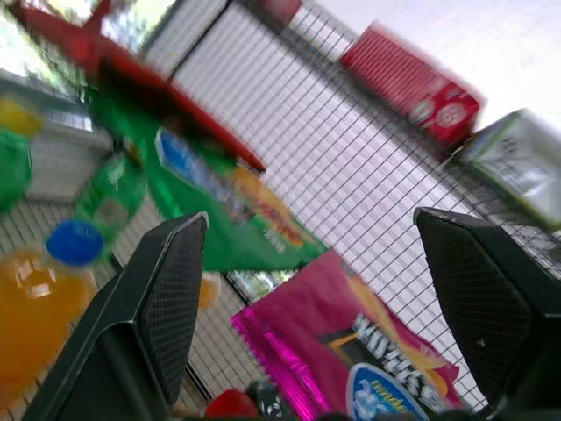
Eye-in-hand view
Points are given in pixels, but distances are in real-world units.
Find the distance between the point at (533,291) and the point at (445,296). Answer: 29 mm
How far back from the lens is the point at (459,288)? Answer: 81 mm
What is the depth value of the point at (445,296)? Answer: 89 mm
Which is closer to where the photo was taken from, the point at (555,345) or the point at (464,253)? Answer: the point at (555,345)
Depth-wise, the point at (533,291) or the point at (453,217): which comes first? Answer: the point at (533,291)
